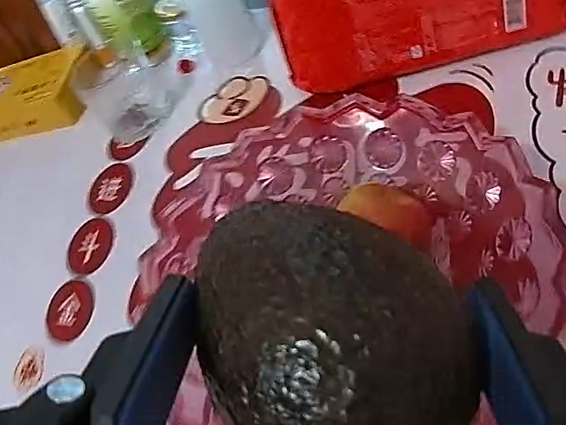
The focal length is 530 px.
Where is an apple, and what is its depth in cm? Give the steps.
Location: (393, 208)
Endpoints: (350, 190), (430, 229)
Span in pixels = sqrt((430 - 350)^2 + (229 - 190)^2) = 89 px
Actual span: about 5.9 cm
Distance = focal length * actual span / span in pixels = 530 * 5.9 / 89 = 35.1 cm
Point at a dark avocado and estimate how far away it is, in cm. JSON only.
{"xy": [335, 341], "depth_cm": 8.9}
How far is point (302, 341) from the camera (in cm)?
9.0
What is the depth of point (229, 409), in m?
0.095
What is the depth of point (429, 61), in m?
0.487
